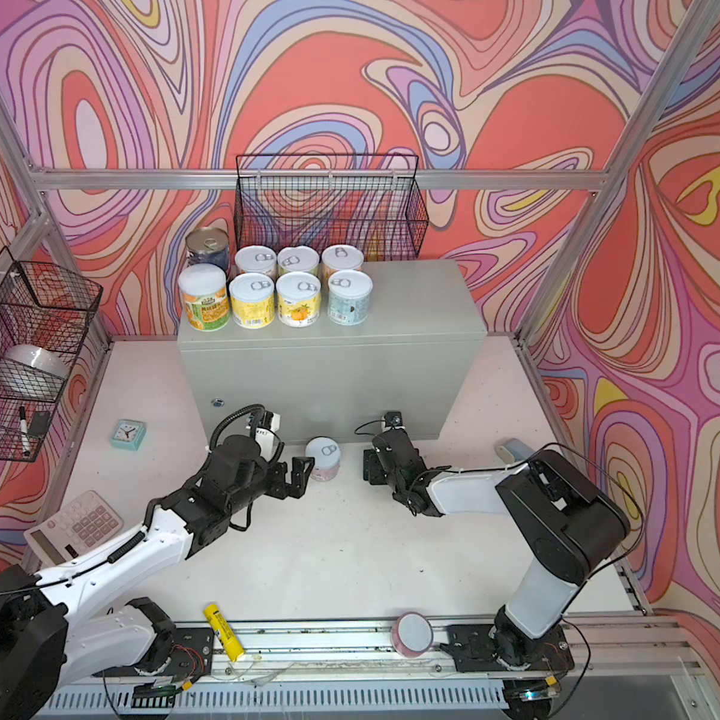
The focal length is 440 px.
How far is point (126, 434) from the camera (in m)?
1.00
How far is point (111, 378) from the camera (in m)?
1.18
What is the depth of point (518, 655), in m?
0.66
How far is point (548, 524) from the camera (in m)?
0.49
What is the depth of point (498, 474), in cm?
57.8
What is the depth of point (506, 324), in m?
1.28
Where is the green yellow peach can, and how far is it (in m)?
(207, 315), 0.728 m
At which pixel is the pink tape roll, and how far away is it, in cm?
(412, 635), 72.6 cm
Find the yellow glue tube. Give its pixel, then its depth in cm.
(219, 624), 75.8 cm
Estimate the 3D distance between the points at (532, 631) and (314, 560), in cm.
37.6
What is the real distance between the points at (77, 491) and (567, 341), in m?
1.21
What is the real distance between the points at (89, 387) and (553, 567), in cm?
110.4
